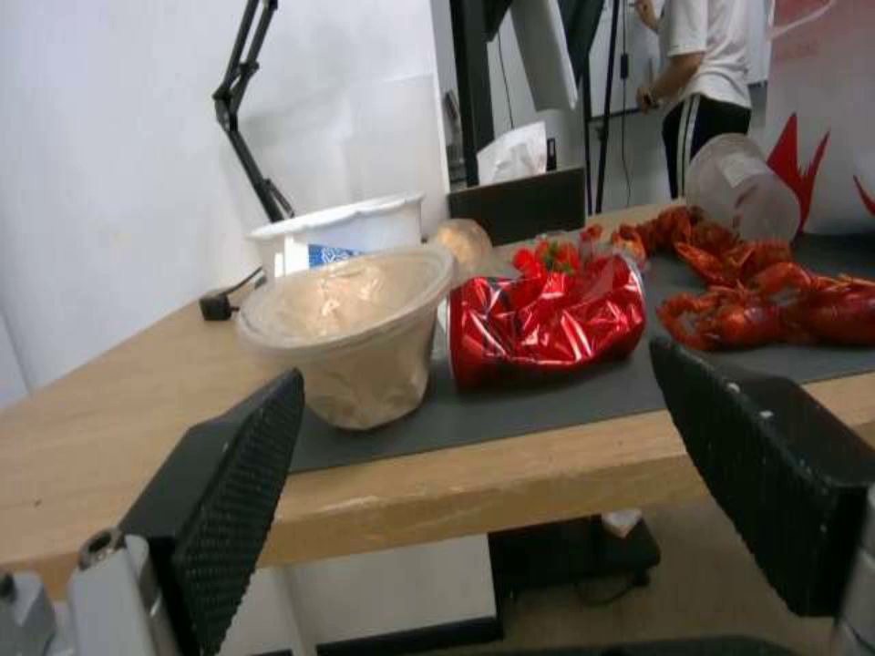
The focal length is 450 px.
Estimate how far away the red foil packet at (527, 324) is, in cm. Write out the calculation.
Real size ~ 12.5 cm
Edges: (448, 338), (643, 305)
Size in the image = sqrt((643 - 448)**2 + (338 - 305)**2) = 198 px
Distance = focal length * real size / size in the image = 450 * 12.5 / 198 = 28.4 cm
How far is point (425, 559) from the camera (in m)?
1.012
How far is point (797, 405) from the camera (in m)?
0.084
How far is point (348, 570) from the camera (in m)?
1.019
